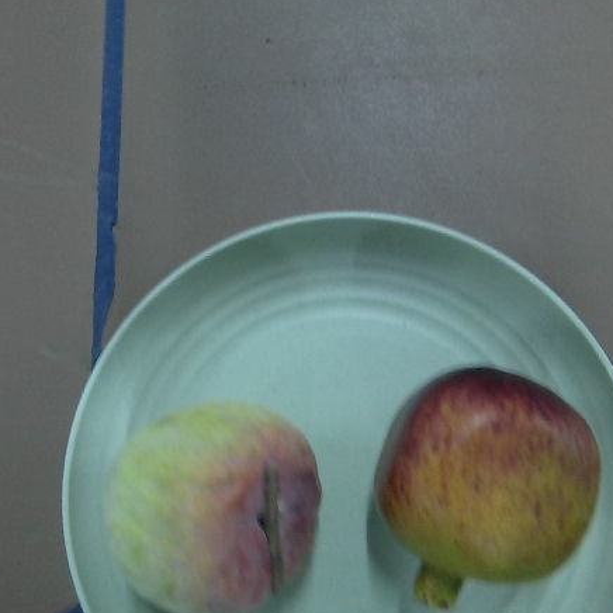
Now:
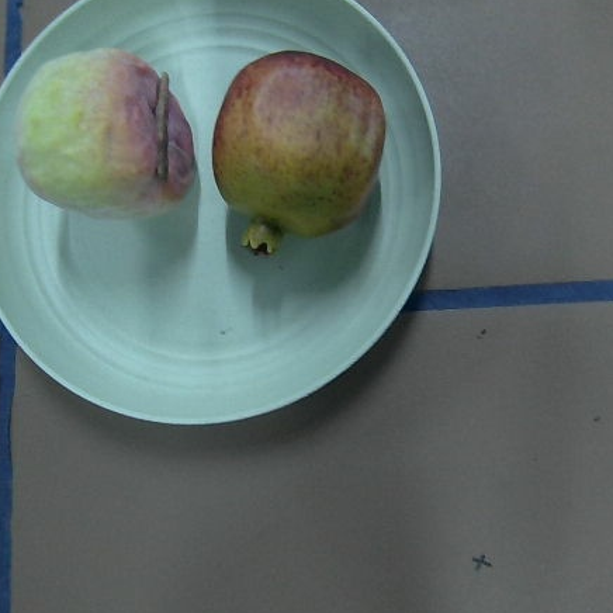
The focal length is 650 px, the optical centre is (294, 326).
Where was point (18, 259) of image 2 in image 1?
[118, 558]
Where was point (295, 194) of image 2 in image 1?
[501, 572]
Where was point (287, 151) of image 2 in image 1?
[499, 529]
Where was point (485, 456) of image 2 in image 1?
out of view
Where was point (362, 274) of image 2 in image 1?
[536, 598]
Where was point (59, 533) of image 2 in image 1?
out of view
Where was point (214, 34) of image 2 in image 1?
[351, 283]
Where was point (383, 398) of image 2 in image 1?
out of view
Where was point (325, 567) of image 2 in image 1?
out of view
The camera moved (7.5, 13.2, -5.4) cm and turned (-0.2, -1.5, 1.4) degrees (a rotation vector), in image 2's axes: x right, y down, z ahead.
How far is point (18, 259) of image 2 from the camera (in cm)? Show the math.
Match in image 1: (118, 558)
Lens distortion: small
Without the rotation = (118, 558) rotated by (0.2, 1.5, -1.4) degrees = (142, 558)
Parallax in y = 558 - 259 = 299 px
Pixels from centre = 558 - 326 = 232 px
Depth = (focal length * move down - pixels from centre * move ahead) / parallax = (650 * 13.2 - 232 * (-5.4)) / 299 = (8580 - (-1252.8)) / 299 = 9832.8 / 299 = 32.9 cm
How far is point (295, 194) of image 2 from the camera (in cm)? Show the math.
Match in image 1: (501, 572)
Lens distortion: small
Without the rotation = (501, 572) rotated by (0.2, 1.5, -1.4) degrees = (526, 566)
Parallax in y = 566 - 194 = 372 px
Pixels from centre = 566 - 326 = 240 px
Depth = (focal length * move down - pixels from centre * move ahead) / parallax = (650 * 13.2 - 240 * (-5.4)) / 372 = (8580 - (-1296)) / 372 = 9876 / 372 = 26.5 cm
